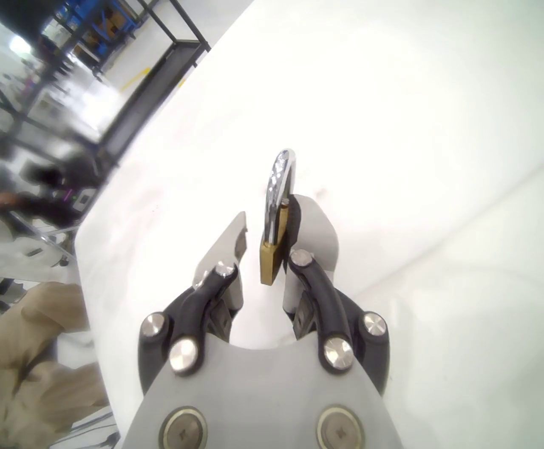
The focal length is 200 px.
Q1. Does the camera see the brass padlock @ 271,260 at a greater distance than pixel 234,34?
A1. no

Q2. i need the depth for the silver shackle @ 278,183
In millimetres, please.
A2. 97mm

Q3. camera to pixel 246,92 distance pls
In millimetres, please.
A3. 265mm

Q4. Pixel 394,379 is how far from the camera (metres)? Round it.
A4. 0.11m

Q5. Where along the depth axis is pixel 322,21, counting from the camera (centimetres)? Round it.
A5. 24cm

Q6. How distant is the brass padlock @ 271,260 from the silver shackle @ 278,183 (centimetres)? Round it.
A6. 4cm

